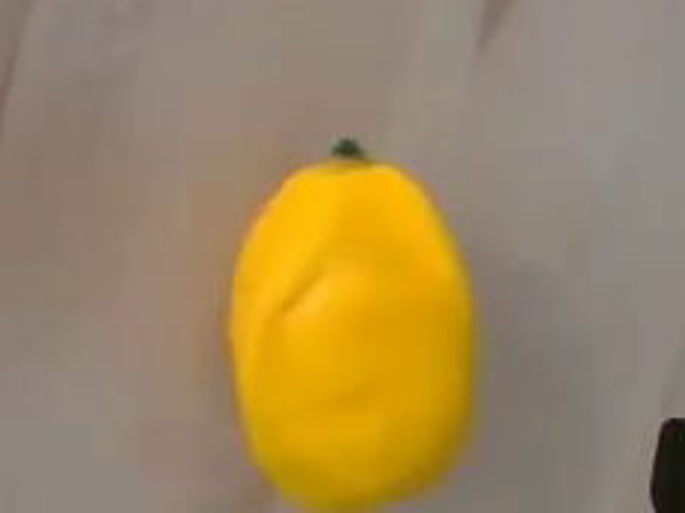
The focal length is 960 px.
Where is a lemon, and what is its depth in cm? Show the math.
Location: (351, 336)
Endpoints: (226, 329), (475, 329)
Size in the image = 475 - 226 = 249 px
Actual size: about 4.5 cm
Distance = focal length * actual size / size in the image = 960 * 4.5 / 249 = 17.3 cm
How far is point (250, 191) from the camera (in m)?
0.20
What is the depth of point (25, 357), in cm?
19.6
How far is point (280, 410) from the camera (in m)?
0.17
